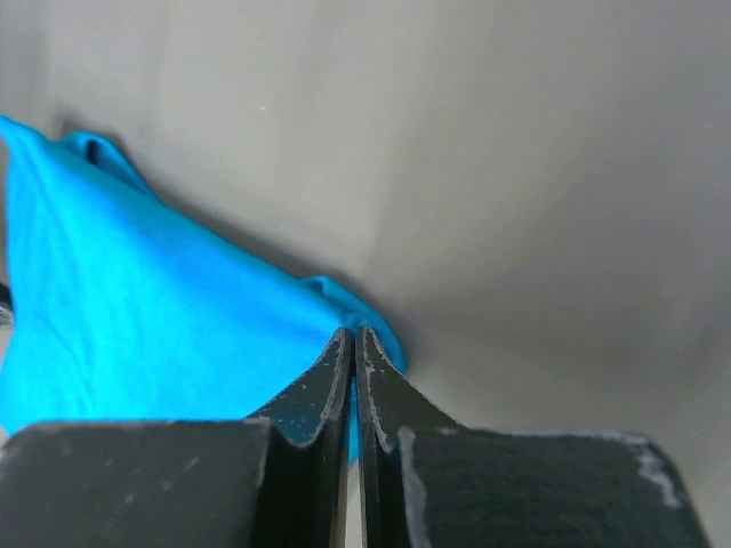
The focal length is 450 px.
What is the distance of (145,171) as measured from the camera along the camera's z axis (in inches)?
8.23

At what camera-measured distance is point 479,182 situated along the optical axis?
134 mm

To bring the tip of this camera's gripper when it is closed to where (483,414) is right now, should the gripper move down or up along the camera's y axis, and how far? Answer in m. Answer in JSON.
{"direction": "down", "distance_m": 0.025}

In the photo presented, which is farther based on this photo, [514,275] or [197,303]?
[197,303]

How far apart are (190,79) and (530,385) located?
0.18m

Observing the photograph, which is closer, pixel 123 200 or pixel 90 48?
pixel 123 200

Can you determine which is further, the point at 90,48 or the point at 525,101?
the point at 90,48

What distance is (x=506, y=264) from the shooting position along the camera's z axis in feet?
0.44

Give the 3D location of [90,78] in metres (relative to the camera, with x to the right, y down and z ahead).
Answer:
(-0.135, -0.098, 0.217)

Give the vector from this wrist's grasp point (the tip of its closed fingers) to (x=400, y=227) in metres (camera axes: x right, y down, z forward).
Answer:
(0.015, -0.037, 0.001)

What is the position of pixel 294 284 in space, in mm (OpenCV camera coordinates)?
(-25, 3, 160)

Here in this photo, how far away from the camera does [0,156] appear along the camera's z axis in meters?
0.27

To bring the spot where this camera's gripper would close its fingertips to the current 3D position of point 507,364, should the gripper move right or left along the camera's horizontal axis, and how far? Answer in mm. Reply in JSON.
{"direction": "right", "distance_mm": 48}

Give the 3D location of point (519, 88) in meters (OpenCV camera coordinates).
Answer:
(0.043, -0.053, 0.124)

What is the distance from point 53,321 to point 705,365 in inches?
10.73

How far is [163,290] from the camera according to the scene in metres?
0.18

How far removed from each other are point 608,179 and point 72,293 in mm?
229

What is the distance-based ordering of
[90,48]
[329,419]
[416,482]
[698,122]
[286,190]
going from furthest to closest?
1. [90,48]
2. [286,190]
3. [698,122]
4. [329,419]
5. [416,482]

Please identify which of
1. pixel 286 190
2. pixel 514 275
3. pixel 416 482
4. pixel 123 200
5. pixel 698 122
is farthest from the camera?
pixel 123 200

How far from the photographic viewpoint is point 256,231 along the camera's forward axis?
0.18 m

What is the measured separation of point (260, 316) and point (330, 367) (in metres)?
0.06

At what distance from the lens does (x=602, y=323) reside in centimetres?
12.4

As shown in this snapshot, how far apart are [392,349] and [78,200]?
0.15 meters

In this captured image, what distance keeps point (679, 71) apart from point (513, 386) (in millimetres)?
95

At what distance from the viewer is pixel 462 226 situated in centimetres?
13.9

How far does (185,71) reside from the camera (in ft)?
0.61

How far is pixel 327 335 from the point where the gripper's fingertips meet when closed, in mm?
10
